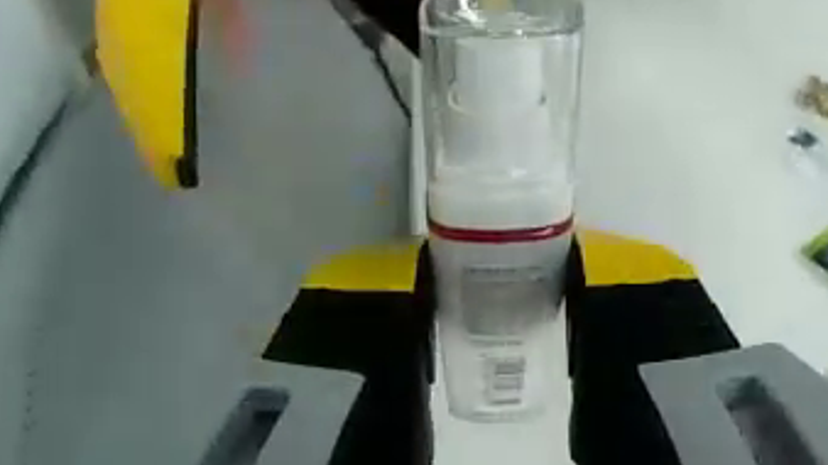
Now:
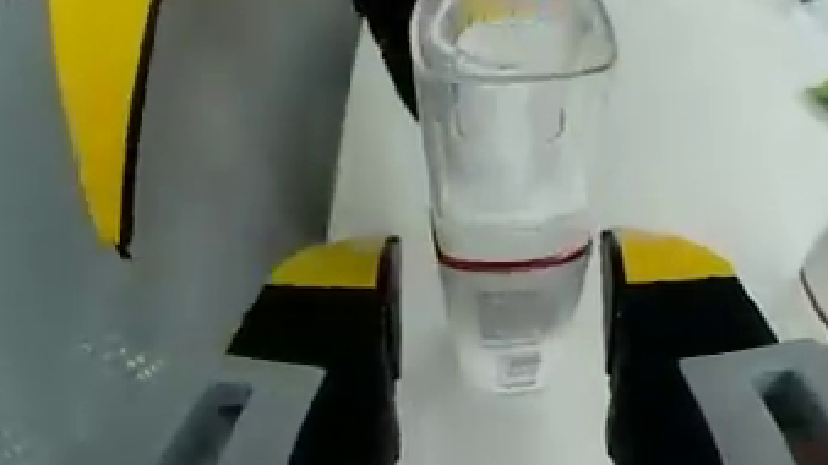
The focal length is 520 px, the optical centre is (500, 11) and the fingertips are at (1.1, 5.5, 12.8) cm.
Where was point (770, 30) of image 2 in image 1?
[771, 179]
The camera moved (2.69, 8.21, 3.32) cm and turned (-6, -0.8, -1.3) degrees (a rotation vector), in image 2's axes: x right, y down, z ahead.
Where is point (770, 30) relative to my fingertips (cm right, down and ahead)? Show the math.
Match in image 1: (771, 179)
Lens distortion: too large to triangulate
Estimated depth ~ 29.7 cm
Right of the camera ~ 17.1 cm
Down from the camera ~ 1.2 cm
Offset = (right, down, depth) - fingertips = (17.1, 1.2, 29.7) - (1.1, 5.5, 12.8) = (16.0, -4.3, 16.9) cm
Is that point where the fingertips would close? no
